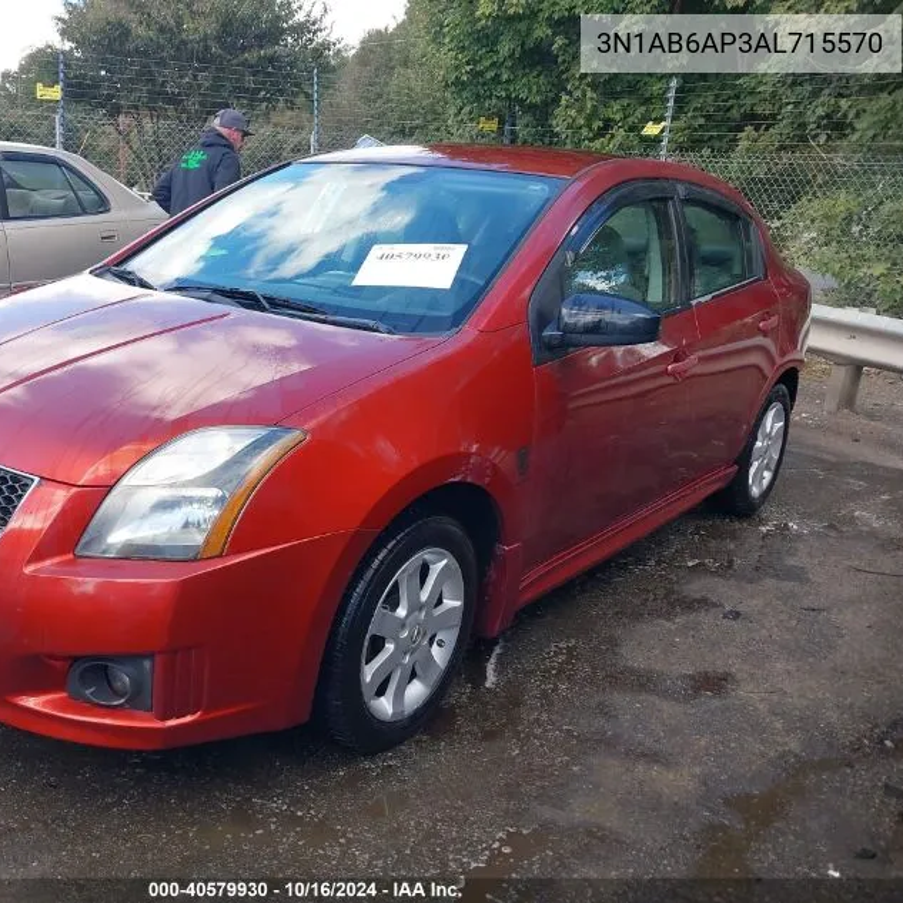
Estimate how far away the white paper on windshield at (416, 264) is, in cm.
331.8
